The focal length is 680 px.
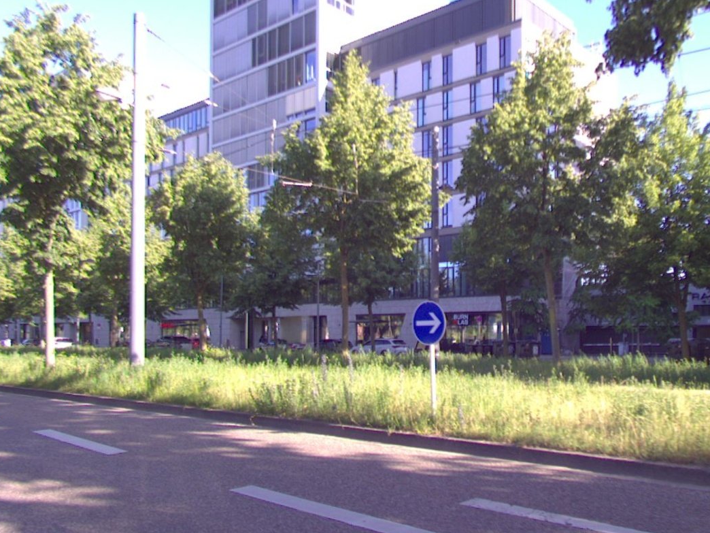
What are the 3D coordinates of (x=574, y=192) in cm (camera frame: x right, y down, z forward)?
(669, -219, 2023)

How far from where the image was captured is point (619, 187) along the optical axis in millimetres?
19280

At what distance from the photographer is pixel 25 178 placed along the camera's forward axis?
1935 centimetres

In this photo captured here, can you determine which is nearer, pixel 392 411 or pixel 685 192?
pixel 392 411

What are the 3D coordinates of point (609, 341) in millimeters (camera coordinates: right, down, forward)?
(22086, 6261, 56619)

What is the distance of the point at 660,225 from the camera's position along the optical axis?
3137 cm

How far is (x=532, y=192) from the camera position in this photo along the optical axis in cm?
2062

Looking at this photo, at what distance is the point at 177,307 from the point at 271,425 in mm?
45544

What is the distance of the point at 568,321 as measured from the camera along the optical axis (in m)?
54.6

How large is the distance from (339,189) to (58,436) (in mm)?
19028

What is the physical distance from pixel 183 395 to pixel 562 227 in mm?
12600

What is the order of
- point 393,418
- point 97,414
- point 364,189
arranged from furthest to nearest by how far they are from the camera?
point 364,189
point 97,414
point 393,418

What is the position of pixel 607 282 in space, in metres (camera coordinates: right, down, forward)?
(12.60, 0.72, 32.62)

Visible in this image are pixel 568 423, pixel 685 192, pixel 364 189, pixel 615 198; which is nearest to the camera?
pixel 568 423

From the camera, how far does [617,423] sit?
300 inches

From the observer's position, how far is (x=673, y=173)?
91.0ft

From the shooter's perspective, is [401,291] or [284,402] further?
[401,291]

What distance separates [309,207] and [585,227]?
14060 mm

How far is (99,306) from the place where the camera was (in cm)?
7201

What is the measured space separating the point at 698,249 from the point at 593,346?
134 ft

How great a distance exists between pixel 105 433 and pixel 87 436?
25cm

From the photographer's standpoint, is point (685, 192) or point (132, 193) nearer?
point (132, 193)

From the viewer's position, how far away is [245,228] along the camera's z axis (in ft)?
118
